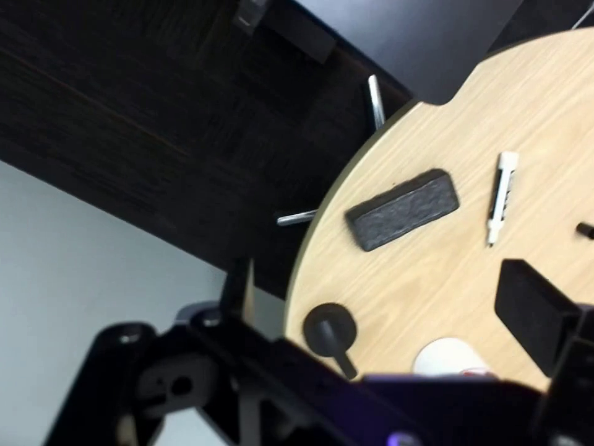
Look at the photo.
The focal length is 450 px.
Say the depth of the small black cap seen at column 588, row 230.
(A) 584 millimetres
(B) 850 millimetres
(A) 584 millimetres
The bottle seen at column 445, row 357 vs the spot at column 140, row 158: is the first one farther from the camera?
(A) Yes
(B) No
(B) No
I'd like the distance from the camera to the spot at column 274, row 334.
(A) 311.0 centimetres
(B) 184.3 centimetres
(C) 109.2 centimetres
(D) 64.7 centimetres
(C) 109.2 centimetres
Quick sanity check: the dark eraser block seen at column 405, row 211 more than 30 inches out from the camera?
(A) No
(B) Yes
(A) No
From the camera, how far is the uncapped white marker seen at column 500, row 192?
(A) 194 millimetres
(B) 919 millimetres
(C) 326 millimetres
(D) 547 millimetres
(D) 547 millimetres
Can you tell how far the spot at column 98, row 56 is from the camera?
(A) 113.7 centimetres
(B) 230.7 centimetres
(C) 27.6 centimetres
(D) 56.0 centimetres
(A) 113.7 centimetres
